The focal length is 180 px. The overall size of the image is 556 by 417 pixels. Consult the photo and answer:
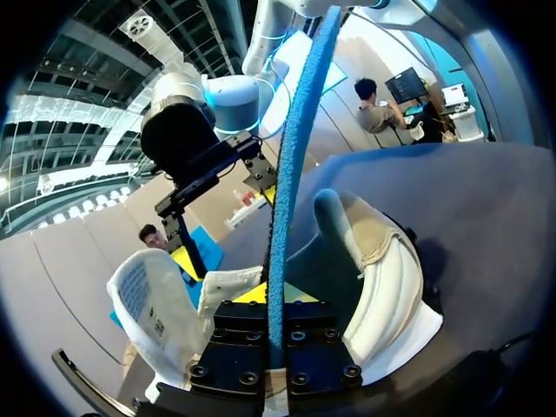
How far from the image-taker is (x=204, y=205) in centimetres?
248.8

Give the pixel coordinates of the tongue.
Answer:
(148, 296)

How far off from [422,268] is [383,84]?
8.552 feet

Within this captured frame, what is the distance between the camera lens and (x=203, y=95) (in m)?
0.232

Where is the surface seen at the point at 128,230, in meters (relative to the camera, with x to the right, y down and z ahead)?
(-1.837, 0.220, 1.725)

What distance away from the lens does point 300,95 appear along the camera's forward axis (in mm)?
53

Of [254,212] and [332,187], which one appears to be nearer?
[332,187]

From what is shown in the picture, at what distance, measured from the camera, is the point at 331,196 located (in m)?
0.094

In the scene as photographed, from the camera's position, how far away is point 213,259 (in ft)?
1.835

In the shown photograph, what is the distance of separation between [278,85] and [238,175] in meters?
1.857

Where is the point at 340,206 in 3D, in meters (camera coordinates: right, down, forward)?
(0.033, -0.003, 0.090)

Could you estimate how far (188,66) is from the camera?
11.060ft

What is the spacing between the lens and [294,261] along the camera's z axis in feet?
0.408

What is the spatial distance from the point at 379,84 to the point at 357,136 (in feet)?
2.839

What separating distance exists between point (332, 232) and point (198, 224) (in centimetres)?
271.8

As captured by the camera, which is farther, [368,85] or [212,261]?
[368,85]

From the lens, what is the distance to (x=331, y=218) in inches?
3.61
